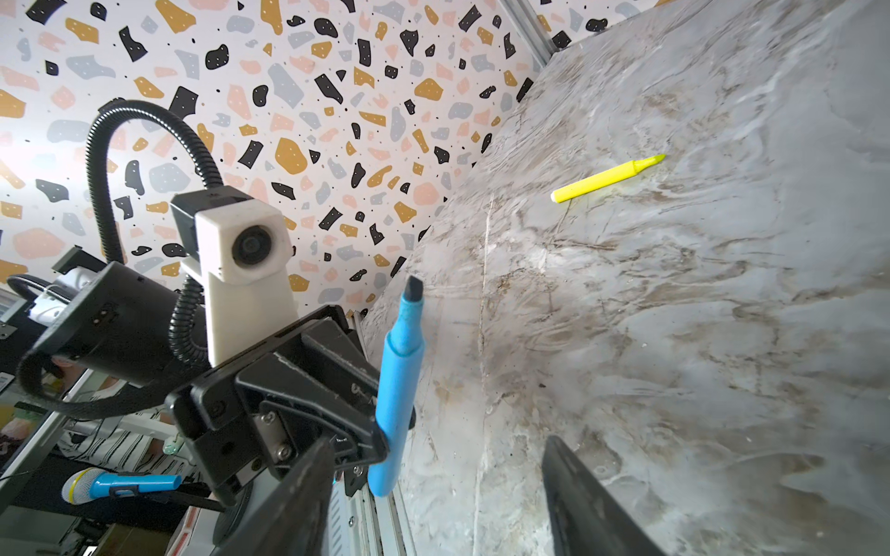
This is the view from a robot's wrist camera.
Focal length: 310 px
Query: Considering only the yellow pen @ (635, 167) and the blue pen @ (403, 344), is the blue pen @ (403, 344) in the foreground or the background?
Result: the foreground
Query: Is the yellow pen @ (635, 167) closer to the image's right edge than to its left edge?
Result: yes
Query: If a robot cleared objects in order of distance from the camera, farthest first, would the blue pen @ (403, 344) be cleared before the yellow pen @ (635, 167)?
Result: no
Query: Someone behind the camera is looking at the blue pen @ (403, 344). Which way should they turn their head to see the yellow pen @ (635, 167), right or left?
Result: right
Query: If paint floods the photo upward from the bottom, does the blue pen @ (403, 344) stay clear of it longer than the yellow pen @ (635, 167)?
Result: no
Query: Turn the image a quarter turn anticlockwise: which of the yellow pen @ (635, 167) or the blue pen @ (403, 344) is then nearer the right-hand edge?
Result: the blue pen
